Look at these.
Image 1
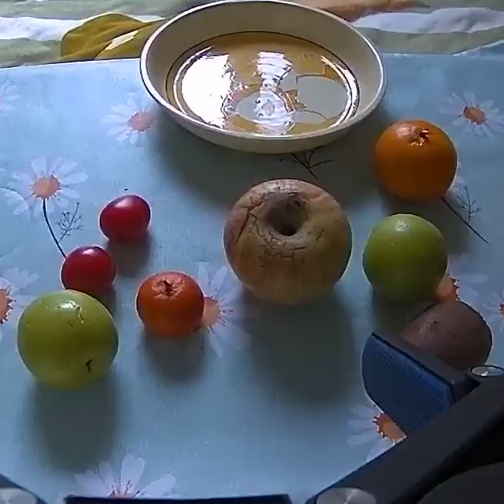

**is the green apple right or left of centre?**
left

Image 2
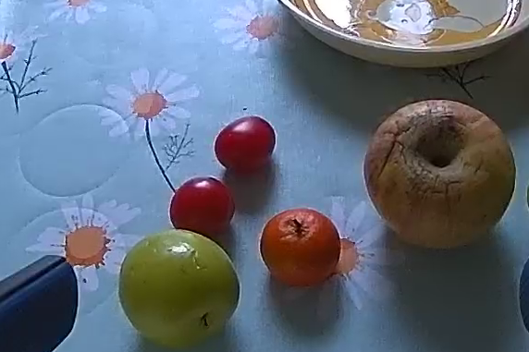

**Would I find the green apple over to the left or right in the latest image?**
left

